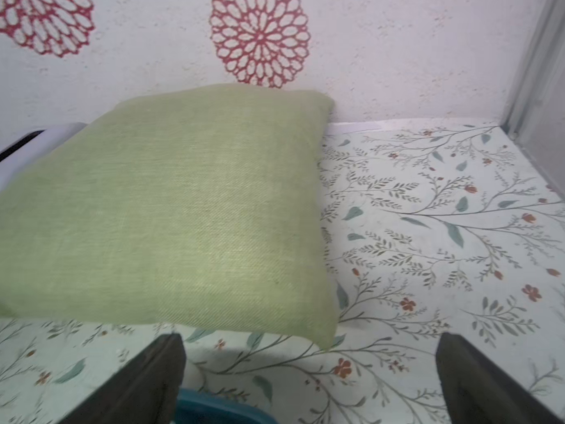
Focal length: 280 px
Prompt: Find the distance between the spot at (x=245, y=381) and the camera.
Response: around 27.1 cm

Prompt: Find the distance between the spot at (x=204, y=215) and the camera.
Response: around 25.3 cm

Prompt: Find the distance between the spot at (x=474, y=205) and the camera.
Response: around 35.1 cm

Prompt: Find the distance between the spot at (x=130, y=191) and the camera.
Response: around 27.5 cm

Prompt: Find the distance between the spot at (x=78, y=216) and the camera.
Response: around 27.0 cm

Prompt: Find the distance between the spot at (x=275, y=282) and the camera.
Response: around 22.9 cm

